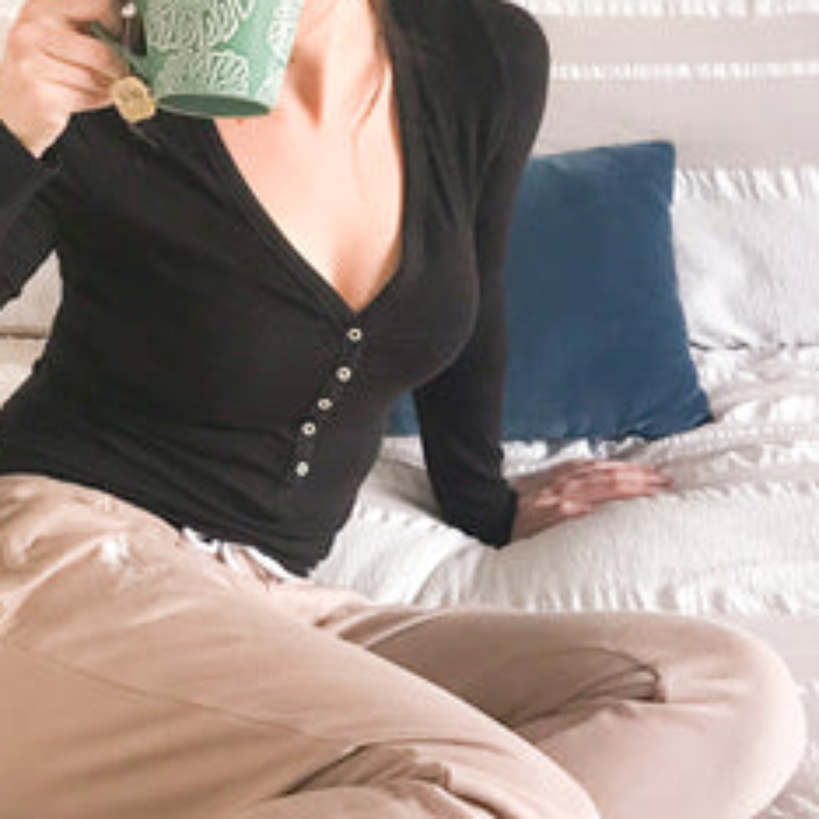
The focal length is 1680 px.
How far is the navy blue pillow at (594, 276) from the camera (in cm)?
162.9
